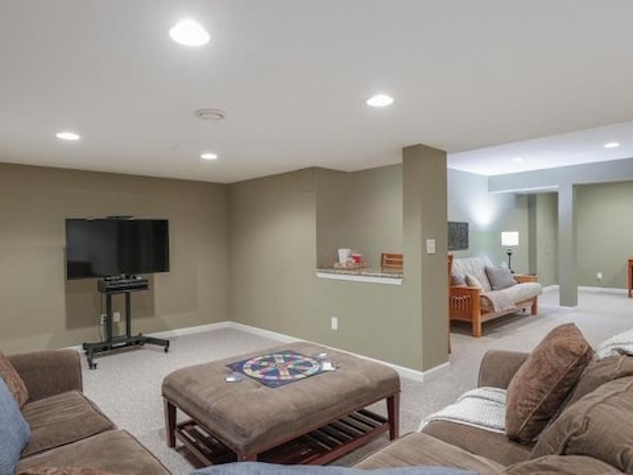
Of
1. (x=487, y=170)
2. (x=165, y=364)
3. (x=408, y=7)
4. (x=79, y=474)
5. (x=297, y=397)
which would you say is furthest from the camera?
(x=487, y=170)

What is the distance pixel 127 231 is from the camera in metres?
4.71

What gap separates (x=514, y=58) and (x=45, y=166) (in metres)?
4.74

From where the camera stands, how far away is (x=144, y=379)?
12.6 feet

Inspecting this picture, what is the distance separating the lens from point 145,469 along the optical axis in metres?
1.49

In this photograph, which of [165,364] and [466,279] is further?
[466,279]

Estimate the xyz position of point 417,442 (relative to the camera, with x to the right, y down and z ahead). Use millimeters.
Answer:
(407, 832, 1695)

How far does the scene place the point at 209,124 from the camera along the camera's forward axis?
3.00m

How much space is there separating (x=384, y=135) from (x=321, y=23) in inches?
74.9

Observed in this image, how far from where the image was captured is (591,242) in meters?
9.02

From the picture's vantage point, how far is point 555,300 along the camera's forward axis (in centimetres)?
807

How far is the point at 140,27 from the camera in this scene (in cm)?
159

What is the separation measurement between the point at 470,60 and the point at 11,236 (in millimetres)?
4768

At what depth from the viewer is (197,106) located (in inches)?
101

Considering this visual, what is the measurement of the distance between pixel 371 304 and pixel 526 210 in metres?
6.55

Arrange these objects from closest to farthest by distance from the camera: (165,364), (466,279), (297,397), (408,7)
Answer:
(408,7)
(297,397)
(165,364)
(466,279)

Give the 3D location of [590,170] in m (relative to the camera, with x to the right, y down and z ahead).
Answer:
(4.23, -1.03, 6.60)

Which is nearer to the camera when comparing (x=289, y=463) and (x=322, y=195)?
(x=289, y=463)

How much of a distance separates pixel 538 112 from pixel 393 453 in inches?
96.2

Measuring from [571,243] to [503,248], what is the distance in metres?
1.51

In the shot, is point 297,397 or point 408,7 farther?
point 297,397

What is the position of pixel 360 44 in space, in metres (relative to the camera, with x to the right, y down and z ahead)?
(0.19, -0.84, 1.81)

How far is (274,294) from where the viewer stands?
17.8ft
